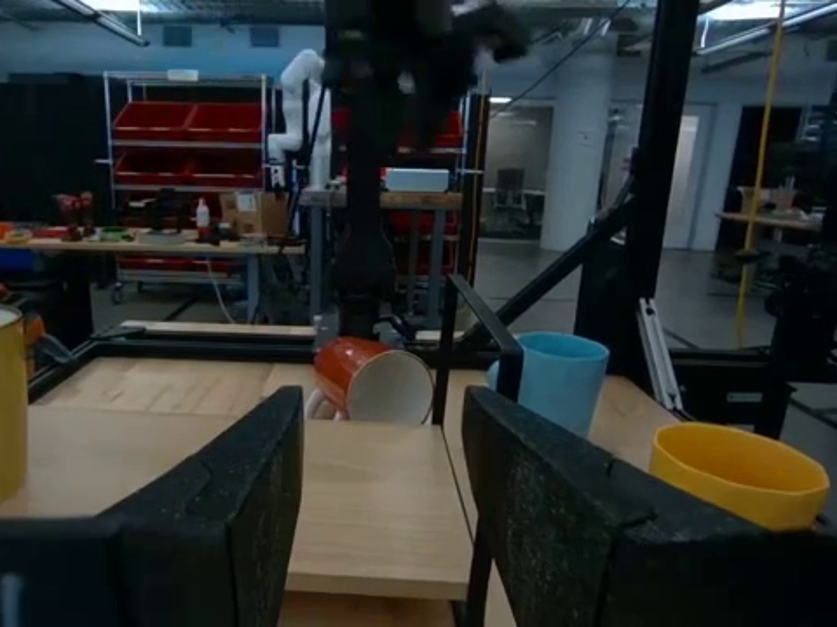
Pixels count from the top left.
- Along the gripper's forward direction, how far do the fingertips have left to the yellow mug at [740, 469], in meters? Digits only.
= 0.216
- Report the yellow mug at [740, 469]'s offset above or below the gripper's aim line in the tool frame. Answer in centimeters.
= 16.2 down
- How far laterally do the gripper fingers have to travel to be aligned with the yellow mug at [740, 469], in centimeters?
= 25.0 right
